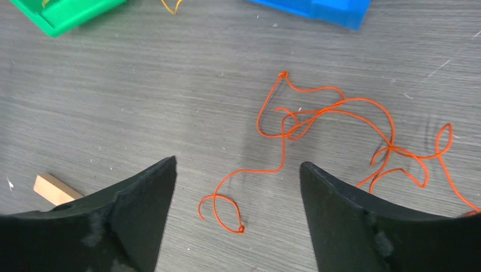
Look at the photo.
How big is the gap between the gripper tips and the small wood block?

32.2cm

